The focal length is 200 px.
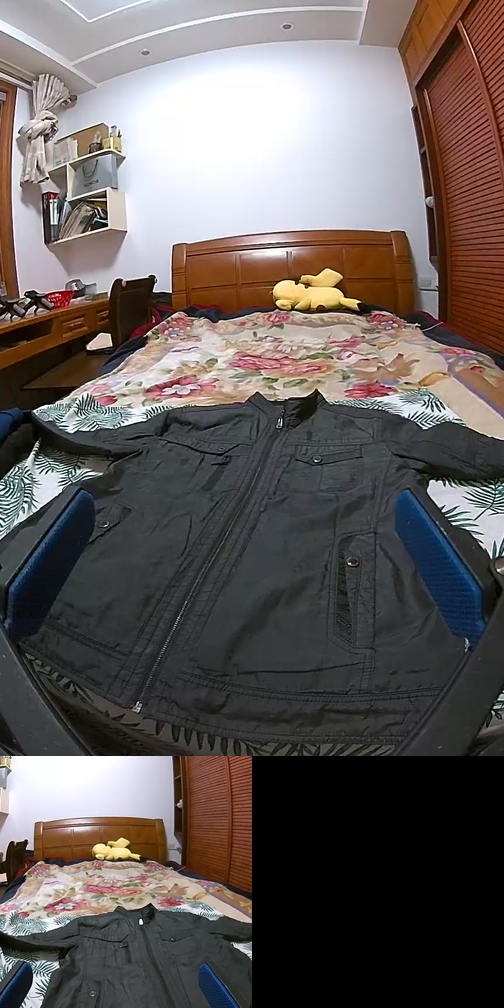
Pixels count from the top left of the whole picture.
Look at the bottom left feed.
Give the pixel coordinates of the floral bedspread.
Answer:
(104, 893)

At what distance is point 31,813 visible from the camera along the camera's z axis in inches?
72.82

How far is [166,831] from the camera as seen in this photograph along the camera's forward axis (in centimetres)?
197.3

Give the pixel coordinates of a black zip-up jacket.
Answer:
(136, 983)

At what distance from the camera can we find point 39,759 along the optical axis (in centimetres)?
174.1

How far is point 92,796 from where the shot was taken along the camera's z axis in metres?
1.882

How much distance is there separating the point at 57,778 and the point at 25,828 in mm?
626

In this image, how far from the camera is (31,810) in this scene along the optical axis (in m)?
1.843

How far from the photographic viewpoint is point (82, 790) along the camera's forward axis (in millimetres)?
1865

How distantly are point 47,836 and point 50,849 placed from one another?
0.439 ft

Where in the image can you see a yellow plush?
[114, 850]

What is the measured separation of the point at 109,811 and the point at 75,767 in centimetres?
62.1

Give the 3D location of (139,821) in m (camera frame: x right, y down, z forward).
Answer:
(0.133, -0.595, 1.901)

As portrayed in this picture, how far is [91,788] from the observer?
186.5 centimetres

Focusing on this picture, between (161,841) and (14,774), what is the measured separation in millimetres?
1757

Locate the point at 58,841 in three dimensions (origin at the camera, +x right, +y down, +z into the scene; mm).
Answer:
(-652, -412, 1862)

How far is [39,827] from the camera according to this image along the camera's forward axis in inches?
72.31
